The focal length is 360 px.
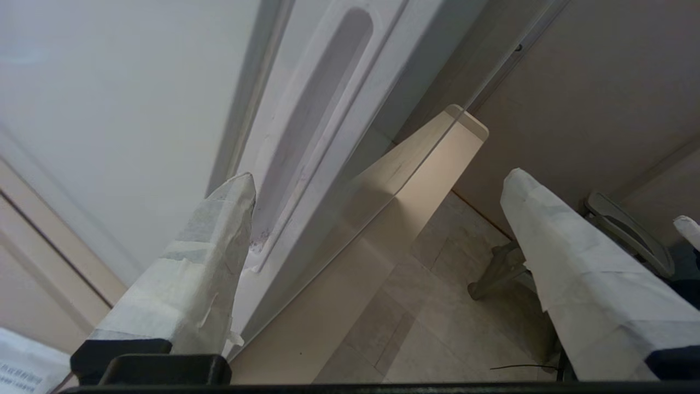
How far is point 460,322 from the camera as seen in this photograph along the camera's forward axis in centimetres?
150.4

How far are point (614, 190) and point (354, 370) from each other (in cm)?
129.0

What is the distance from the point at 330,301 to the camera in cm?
39.9

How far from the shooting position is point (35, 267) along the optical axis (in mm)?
286

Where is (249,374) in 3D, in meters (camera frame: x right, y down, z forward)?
(-0.089, 0.150, 0.315)

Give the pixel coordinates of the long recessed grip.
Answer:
[318, 109]

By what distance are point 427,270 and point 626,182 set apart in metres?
0.889

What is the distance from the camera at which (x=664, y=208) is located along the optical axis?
4.643 ft

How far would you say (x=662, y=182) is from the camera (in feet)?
4.554

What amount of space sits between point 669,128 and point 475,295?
96.4 cm

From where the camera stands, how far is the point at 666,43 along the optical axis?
47.93 inches

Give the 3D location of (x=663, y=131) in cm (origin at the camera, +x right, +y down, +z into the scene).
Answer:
(116.3, -26.5, 132.9)

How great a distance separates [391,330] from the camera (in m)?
1.328

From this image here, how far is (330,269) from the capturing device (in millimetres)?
435

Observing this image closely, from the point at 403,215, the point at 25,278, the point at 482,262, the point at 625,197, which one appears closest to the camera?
the point at 25,278

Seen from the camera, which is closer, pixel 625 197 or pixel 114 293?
pixel 114 293

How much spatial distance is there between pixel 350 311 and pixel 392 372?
984mm
